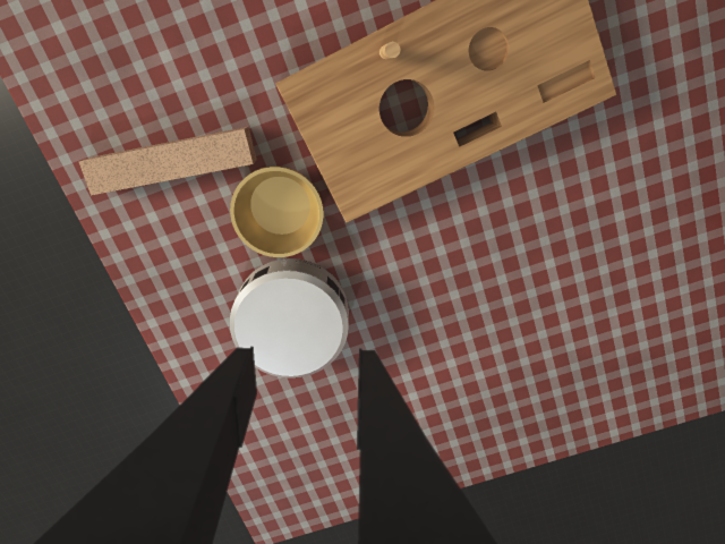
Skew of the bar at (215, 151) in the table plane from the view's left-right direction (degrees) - 11 degrees
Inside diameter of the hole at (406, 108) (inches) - 1.4 in
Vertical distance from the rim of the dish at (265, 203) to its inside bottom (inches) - 0.9 in
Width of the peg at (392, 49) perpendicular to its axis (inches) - 0.3 in
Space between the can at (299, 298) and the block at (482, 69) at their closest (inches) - 1.7 in
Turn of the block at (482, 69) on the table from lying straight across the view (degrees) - 26 degrees
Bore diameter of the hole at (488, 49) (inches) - 1.0 in
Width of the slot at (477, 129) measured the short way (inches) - 0.4 in
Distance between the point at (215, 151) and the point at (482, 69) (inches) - 7.1 in
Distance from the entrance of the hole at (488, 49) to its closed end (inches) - 0.2 in
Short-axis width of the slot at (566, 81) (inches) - 0.5 in
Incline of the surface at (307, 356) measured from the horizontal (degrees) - 0 degrees
